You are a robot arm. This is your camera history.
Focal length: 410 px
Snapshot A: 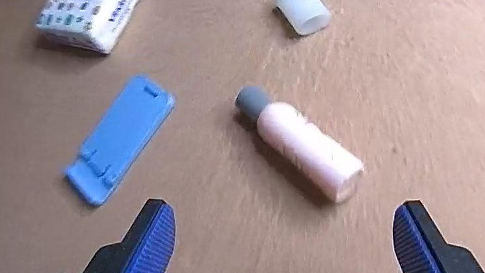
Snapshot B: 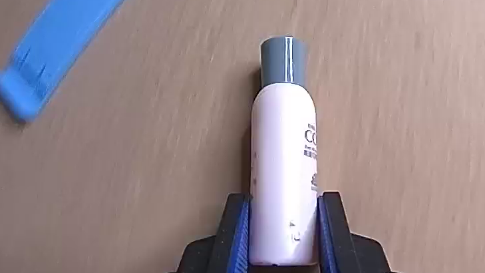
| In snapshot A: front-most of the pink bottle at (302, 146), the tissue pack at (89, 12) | the pink bottle |
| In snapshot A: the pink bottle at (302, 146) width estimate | 18mm |
